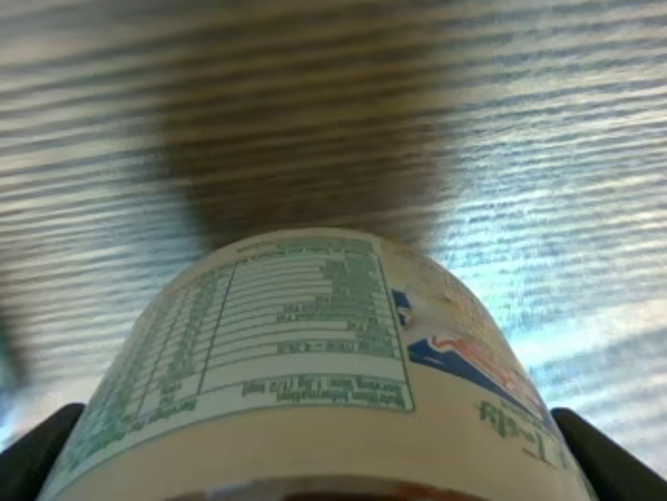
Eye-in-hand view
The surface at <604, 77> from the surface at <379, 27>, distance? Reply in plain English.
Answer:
The straight-line distance between the surface at <604, 77> and the surface at <379, 27> is 0.045 m.
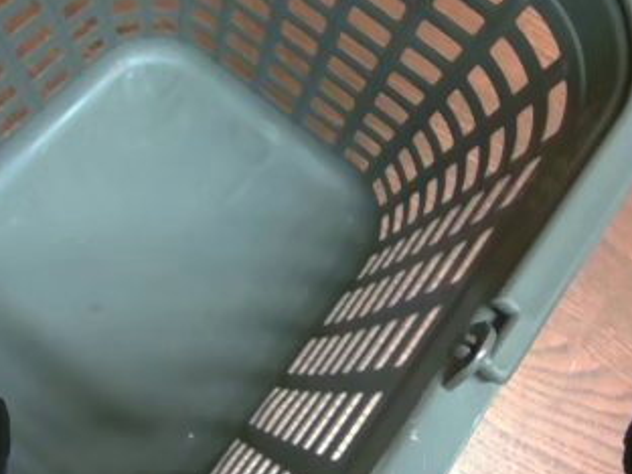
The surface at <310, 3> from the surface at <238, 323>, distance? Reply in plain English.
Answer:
The straight-line distance between the surface at <310, 3> and the surface at <238, 323> is 0.207 m.
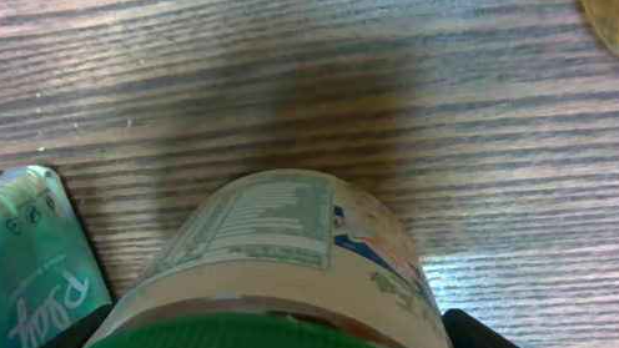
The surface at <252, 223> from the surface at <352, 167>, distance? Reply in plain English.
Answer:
The straight-line distance between the surface at <252, 223> and the surface at <352, 167> is 0.036 m.
